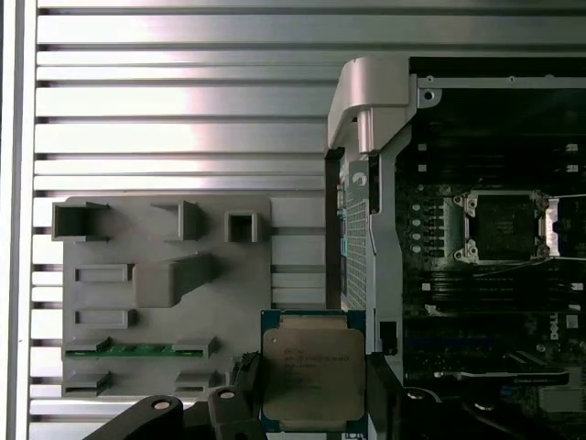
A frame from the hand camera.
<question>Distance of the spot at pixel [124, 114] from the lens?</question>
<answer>approx. 38.9 cm</answer>
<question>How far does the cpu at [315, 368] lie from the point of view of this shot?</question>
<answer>approx. 15.1 cm</answer>
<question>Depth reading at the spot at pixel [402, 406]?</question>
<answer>approx. 10.7 cm</answer>
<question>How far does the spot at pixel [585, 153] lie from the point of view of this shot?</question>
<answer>approx. 36.5 cm</answer>
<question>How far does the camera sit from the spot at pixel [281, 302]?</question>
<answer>approx. 38.5 cm</answer>
